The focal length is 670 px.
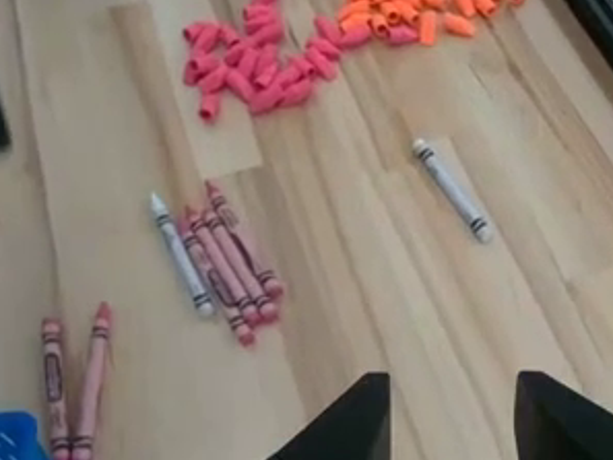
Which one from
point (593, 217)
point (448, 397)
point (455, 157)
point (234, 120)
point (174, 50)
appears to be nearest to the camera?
point (448, 397)

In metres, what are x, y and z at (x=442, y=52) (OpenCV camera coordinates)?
(0.099, -0.127, 0.482)

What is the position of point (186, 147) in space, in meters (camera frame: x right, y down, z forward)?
(-0.075, -0.052, 0.455)

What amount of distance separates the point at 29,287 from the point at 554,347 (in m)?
0.30

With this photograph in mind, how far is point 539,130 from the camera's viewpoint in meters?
0.44

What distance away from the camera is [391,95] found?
1.522ft

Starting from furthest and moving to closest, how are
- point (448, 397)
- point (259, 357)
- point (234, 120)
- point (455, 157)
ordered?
point (234, 120)
point (455, 157)
point (259, 357)
point (448, 397)

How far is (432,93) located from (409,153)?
5.4 cm

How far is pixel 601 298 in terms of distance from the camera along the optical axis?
37.0 cm

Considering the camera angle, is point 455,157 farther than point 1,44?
No

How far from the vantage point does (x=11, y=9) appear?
0.54 m

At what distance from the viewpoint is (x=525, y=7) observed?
1.642 feet

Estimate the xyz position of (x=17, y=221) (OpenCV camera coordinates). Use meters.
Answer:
(-0.173, -0.004, 0.435)

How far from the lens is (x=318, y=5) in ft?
1.69

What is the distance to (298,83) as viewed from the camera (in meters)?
0.47

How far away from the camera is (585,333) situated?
1.180 ft

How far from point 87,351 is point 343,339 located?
141 mm

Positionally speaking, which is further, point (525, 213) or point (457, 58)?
point (457, 58)

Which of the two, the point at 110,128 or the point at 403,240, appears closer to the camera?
the point at 403,240

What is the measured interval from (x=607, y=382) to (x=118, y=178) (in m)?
0.32

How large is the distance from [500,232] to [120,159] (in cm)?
24.6

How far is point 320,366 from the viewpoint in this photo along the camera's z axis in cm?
36.5

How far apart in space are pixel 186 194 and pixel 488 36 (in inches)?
9.63
